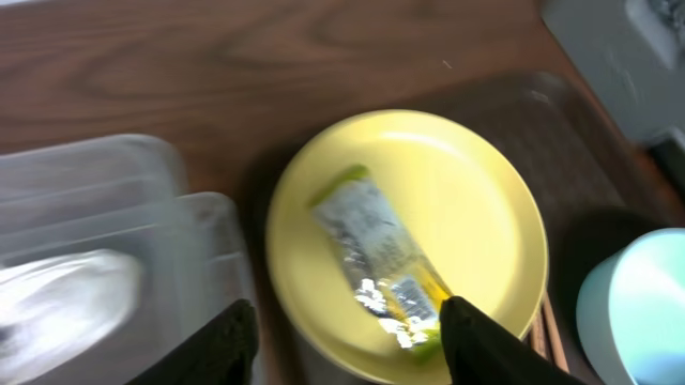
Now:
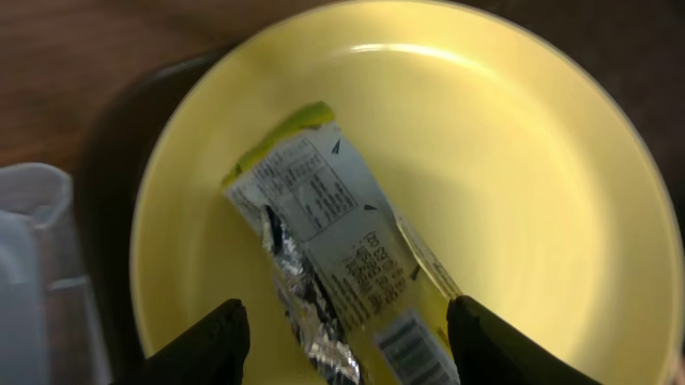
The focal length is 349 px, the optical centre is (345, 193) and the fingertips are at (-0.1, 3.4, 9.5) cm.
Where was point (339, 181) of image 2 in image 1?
[373, 209]
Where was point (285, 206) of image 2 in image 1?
[345, 220]
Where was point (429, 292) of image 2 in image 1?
[419, 267]
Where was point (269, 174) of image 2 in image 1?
[336, 204]
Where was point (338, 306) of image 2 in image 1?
[373, 270]
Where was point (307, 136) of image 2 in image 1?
[354, 183]
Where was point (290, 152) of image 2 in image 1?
[346, 192]
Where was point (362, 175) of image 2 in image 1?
[383, 205]
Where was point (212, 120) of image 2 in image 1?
[305, 172]
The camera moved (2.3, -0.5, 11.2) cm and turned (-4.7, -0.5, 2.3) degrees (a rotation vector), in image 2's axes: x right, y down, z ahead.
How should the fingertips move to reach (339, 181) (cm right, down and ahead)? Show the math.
Match in image 1: (373, 209)
Lens distortion: small
Without the rotation = (373, 209) rotated by (4.7, 0.5, -2.3) degrees = (376, 179)
Shift in x = 376 - 339 = 37 px
Pixels from centre = 376 - 345 = 31 px
Depth = (focal length × move right - pixels from centre × move ahead) / shift = (349 × 2.3 - 31 × 11.2) / 37 = (802.7 - 347.2) / 37 = 455.5 / 37 = 12.3 cm
Right of the camera = (x - centre x) × depth / focal length = (339 - 345) × 12.3 / 349 = -0.2 cm
Down from the camera = (y - centre y) × depth / focal length = (181 - 193) × 12.3 / 349 = -0.4 cm
Offset = (right, down, depth) - fingertips = (-0.2, -0.4, 12.3) - (-0.1, 3.4, 9.5) = (-0.1, -3.8, 2.8) cm
Would closing now pinch that exact spot? no
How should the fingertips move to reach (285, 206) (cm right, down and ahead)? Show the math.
Match in image 1: (345, 220)
Lens distortion: small
Without the rotation = (345, 220) rotated by (4.7, 0.5, -2.3) degrees = (349, 191)
Shift in x = 349 - 285 = 64 px
Pixels from centre = 349 - 345 = 4 px
Depth = (focal length × move right - pixels from centre × move ahead) / shift = (349 × 2.3 - 4 × 11.2) / 64 = (802.7 - 44.8) / 64 = 757.9 / 64 = 11.8 cm
Right of the camera = (x - centre x) × depth / focal length = (285 - 345) × 11.8 / 349 = -2.0 cm
Down from the camera = (y - centre y) × depth / focal length = (206 - 193) × 11.8 / 349 = 0.4 cm
Offset = (right, down, depth) - fingertips = (-2.0, 0.4, 11.8) - (-0.1, 3.4, 9.5) = (-1.9, -3.0, 2.3) cm
Would closing now pinch that exact spot? no
